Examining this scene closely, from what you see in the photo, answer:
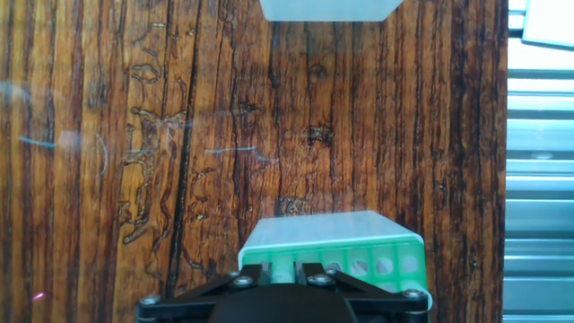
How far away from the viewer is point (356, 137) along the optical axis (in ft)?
1.32

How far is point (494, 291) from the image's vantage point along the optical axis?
1.340 ft

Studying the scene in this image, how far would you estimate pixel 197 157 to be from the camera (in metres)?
0.40

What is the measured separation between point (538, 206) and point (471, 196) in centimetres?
7.0

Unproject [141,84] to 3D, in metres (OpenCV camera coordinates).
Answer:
(-0.145, -0.072, 0.398)

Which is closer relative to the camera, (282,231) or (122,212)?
(282,231)

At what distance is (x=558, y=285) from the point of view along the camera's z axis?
413 mm

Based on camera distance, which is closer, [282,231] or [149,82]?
[282,231]

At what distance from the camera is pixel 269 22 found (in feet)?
1.30

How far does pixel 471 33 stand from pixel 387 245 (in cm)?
25.1

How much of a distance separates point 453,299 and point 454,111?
0.19 metres

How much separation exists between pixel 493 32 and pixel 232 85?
0.26 metres

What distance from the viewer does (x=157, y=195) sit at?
402 millimetres

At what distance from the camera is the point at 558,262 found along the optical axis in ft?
1.35

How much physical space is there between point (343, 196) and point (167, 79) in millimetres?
210

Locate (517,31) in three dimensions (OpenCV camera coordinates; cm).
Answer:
(22.4, -12.4, 40.2)

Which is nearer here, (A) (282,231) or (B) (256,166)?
(A) (282,231)

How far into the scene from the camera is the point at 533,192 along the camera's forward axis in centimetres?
40.8

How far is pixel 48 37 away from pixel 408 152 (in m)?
0.37

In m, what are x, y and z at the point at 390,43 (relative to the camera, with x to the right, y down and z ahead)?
(0.099, -0.112, 0.400)

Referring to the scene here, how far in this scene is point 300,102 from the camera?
40.1cm
